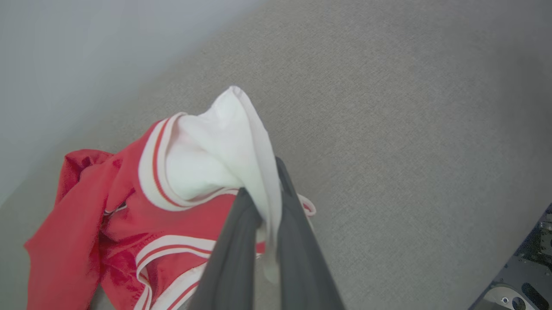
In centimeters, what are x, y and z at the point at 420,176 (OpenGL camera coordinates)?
(17.5, -3.5, -24.8)

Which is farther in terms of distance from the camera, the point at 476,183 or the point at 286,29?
the point at 286,29

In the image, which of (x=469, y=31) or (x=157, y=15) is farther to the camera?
(x=157, y=15)

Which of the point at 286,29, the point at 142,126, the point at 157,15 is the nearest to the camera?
the point at 142,126

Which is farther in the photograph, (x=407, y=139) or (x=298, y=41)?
(x=298, y=41)

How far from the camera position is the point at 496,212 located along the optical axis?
239 millimetres

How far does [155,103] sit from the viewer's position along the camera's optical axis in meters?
0.324

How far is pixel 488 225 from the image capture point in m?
0.236

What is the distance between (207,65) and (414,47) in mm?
318

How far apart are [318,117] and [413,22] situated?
0.231 metres

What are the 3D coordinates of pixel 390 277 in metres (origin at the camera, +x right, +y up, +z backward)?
(0.126, -0.142, -0.223)

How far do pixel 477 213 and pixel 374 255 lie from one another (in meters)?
0.138

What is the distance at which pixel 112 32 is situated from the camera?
0.372m

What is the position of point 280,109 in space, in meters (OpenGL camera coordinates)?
(0.008, 0.052, -0.288)

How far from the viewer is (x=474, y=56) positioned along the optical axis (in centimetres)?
29.5

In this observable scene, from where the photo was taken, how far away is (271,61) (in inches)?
12.68

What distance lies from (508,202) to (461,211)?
67 millimetres

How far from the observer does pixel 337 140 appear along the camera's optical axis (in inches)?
10.49

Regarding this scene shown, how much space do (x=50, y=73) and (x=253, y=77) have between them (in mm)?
384

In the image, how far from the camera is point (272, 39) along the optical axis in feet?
1.115

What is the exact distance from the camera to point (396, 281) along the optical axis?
0.222 meters

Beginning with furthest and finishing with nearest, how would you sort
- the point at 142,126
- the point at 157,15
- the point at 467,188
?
1. the point at 157,15
2. the point at 142,126
3. the point at 467,188

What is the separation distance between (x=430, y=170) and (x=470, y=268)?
0.118m
